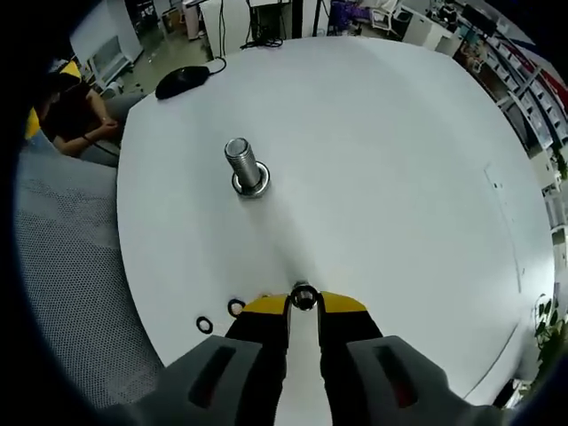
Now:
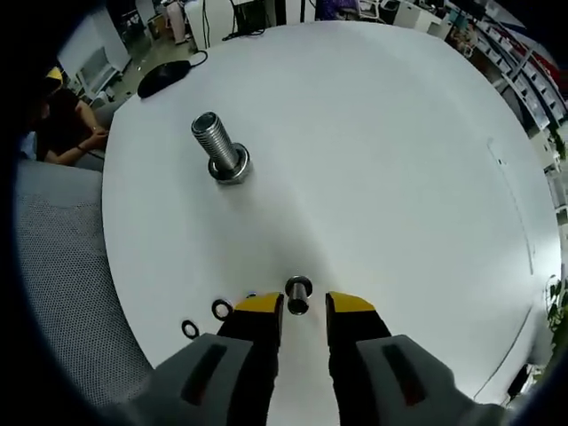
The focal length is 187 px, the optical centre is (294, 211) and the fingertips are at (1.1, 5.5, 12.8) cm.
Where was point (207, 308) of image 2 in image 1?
[222, 306]
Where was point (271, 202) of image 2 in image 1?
[286, 216]
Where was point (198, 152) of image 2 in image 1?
[218, 161]
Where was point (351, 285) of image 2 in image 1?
[350, 291]
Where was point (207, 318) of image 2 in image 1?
[222, 314]
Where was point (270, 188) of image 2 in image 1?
[285, 202]
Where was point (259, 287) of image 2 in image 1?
[273, 288]
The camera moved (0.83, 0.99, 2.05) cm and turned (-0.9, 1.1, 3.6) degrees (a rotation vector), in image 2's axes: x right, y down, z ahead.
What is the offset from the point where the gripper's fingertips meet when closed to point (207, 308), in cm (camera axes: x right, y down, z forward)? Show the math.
Same point in image 1: (222, 306)
Lens distortion: too large to triangulate
Estimated depth ~ 13.6 cm
Right of the camera ~ -7.7 cm
Down from the camera ~ 8.6 cm
Offset = (right, down, depth) - fingertips = (-7.7, 8.6, 13.6) - (1.1, 5.5, 12.8) = (-8.8, 3.1, 0.8) cm
Would the fingertips close on that exact spot? no
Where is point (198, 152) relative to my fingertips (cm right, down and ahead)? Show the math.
Same point in image 1: (218, 161)
Lens distortion: too large to triangulate
Estimated depth ~ 17.5 cm
Right of the camera ~ -10.3 cm
Down from the camera ~ -6.3 cm
Offset = (right, down, depth) - fingertips = (-10.3, -6.3, 17.5) - (1.1, 5.5, 12.8) = (-11.4, -11.8, 4.7) cm
Would the fingertips close on that exact spot? no
